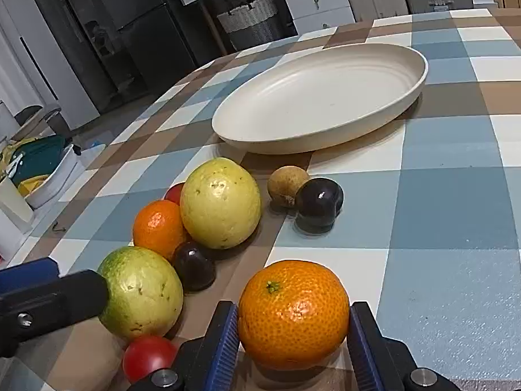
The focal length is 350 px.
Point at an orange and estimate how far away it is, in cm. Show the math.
Location: (292, 309)
Edges: (238, 314), (348, 314)
Size in the image = 348 − 238 = 110 px
Real size ≈ 3.8 cm
Distance = focal length × real size / size in the image = 350 × 3.8 / 110 = 12.1 cm
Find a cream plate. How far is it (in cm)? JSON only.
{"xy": [324, 98], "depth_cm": 31.3}
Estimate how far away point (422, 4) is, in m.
1.445
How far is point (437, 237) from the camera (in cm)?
16.5
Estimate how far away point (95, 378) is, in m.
0.169
